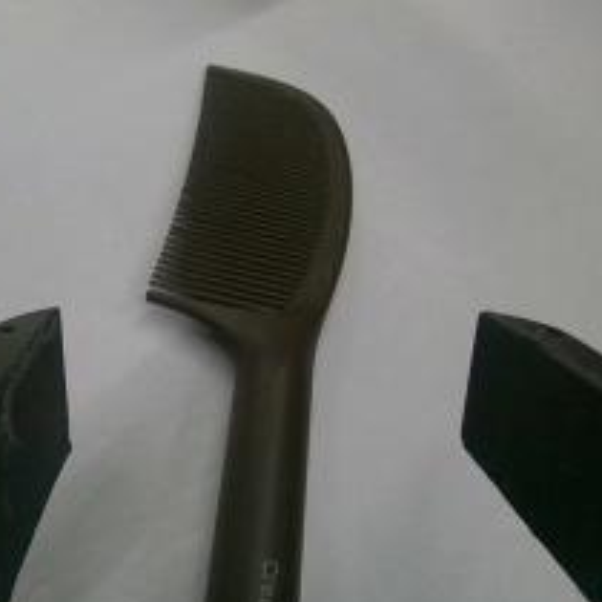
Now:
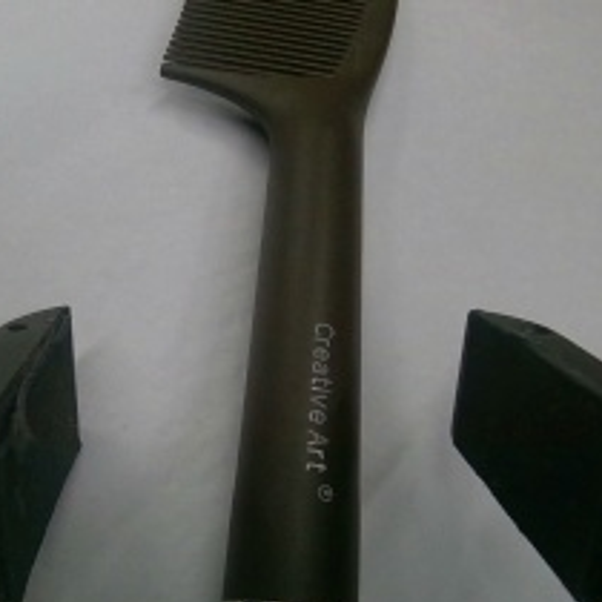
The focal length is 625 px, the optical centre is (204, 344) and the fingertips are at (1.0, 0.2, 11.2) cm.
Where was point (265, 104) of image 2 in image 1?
[233, 332]
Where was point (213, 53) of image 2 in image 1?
[192, 279]
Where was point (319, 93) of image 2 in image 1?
[278, 326]
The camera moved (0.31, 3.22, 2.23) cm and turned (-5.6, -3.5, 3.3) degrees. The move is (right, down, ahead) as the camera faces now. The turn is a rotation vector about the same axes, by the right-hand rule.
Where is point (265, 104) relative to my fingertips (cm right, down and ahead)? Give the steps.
In image 1: (233, 332)
Lens distortion: small
With the camera's turn undone = (233, 332) rotated by (5.6, 3.5, -3.3) degrees = (269, 268)
Shift in y = 268 - 104 = 164 px
Pixels from centre = 268 - 344 = -76 px
Depth = (focal length · move down - pixels from centre · move ahead) / shift = (625 · 3.22 - (-76) · 2.23) / 164 = (2012.5 - (-169.48)) / 164 = 2181.98 / 164 = 13.3 cm
Right of the camera = (x - centre x) · depth / focal length = (265 - 204) · 13.3 / 625 = 1.3 cm
Down from the camera = (y - centre y) · depth / focal length = (104 - 344) · 13.3 / 625 = -5.1 cm
Offset = (right, down, depth) - fingertips = (1.3, -5.1, 13.3) - (1.0, 0.2, 11.2) = (0.3, -5.3, 2.1) cm
Is that point where the fingertips would close? no
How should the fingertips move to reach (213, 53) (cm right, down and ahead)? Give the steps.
In image 1: (192, 279)
Lens distortion: small
With the camera's turn undone = (192, 279) rotated by (5.6, 3.5, -3.3) degrees = (225, 216)
Shift in y = 216 - 53 = 163 px
Pixels from centre = 216 - 344 = -128 px
Depth = (focal length · move down - pixels from centre · move ahead) / shift = (625 · 3.22 - (-128) · 2.23) / 163 = (2012.5 - (-285.44)) / 163 = 2297.94 / 163 = 14.1 cm
Right of the camera = (x - centre x) · depth / focal length = (213 - 204) · 14.1 / 625 = 0.2 cm
Down from the camera = (y - centre y) · depth / focal length = (53 - 344) · 14.1 / 625 = -6.6 cm
Offset = (right, down, depth) - fingertips = (0.2, -6.6, 14.1) - (1.0, 0.2, 11.2) = (-0.8, -6.8, 2.9) cm
Is that point where the fingertips would close? no
